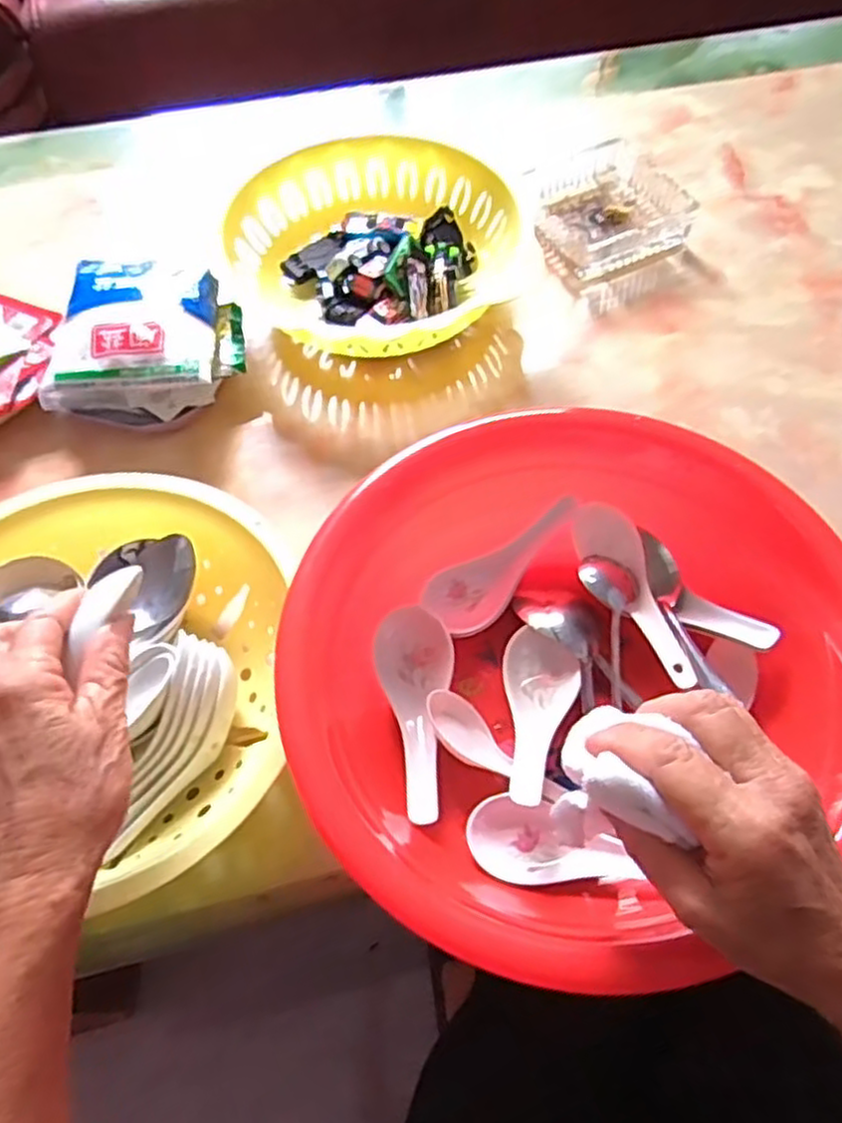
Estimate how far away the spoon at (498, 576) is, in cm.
47.8
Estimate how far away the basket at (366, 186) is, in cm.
60.9
